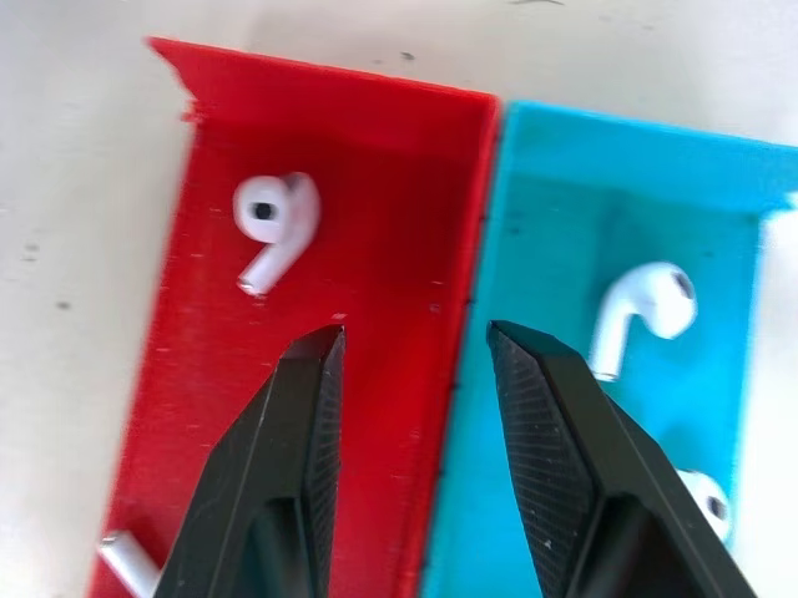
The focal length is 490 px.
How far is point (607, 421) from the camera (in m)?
0.065
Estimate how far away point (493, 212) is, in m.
0.131
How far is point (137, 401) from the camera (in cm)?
16.8
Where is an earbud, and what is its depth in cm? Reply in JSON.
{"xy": [655, 292], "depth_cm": 14.3}
